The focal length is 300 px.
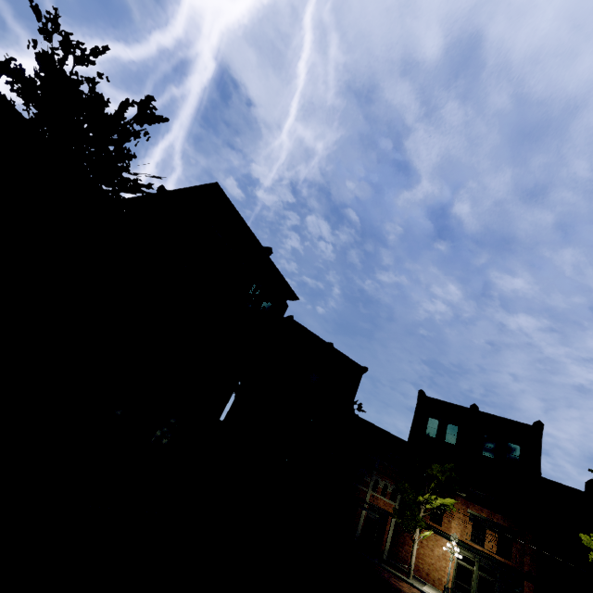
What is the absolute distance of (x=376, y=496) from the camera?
1078 inches

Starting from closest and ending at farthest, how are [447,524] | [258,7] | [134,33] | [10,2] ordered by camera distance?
[447,524] < [10,2] < [134,33] < [258,7]

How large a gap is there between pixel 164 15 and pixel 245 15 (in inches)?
767

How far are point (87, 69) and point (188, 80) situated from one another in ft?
71.2

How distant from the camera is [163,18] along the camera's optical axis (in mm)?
67938

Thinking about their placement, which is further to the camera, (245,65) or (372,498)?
(245,65)

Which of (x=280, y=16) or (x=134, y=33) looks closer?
(x=134, y=33)

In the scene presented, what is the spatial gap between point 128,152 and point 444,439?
34.2 m

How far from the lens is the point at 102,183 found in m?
7.81

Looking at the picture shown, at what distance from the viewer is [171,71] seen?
7262 centimetres

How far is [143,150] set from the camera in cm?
7519

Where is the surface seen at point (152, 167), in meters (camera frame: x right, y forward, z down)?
(-37.69, 77.56, -33.81)

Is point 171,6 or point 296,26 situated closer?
point 171,6

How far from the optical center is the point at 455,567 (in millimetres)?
24094

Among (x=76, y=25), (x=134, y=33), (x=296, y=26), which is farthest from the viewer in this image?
(x=296, y=26)

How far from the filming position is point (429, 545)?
83.8 feet

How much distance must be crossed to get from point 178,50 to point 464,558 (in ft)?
338

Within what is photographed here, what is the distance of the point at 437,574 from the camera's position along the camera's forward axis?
2430 cm

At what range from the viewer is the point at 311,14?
260 ft

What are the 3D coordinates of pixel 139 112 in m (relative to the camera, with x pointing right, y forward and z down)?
(-3.65, 6.89, -4.27)

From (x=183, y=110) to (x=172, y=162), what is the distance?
519 inches

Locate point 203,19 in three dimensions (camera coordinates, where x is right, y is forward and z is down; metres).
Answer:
(-22.40, 71.31, -66.52)

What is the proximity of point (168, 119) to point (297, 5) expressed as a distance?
326 ft
